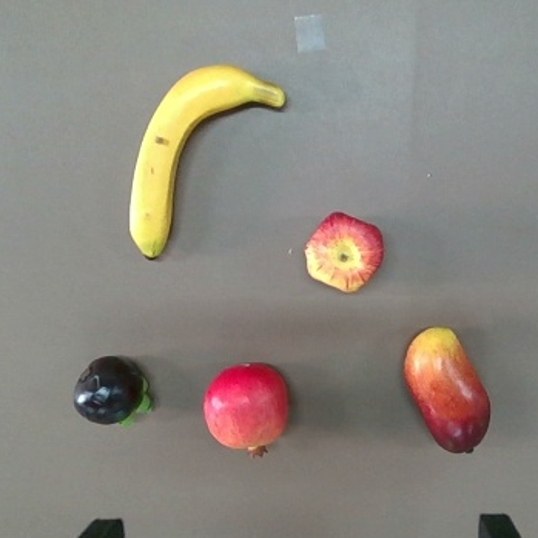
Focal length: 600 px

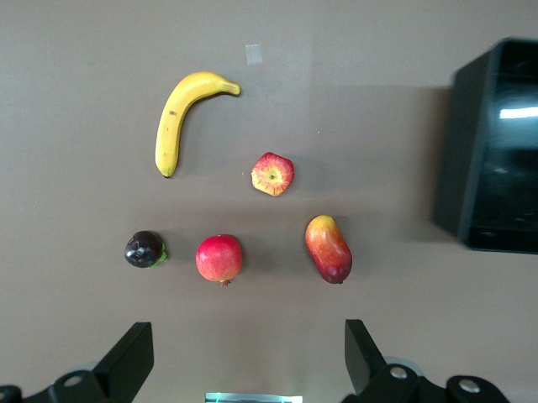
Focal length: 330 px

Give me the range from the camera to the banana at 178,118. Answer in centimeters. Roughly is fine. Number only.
51

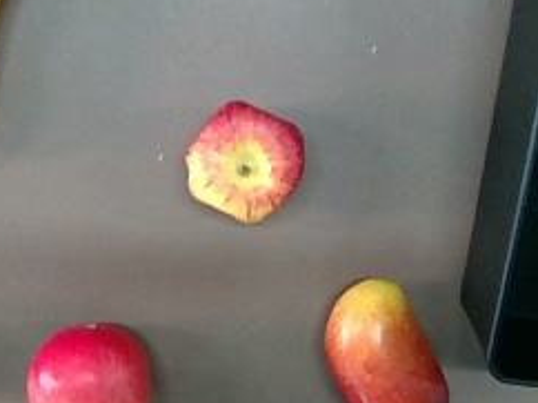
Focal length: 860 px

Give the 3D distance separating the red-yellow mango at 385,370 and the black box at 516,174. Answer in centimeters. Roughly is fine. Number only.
14

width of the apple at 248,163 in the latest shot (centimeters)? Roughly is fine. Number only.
6

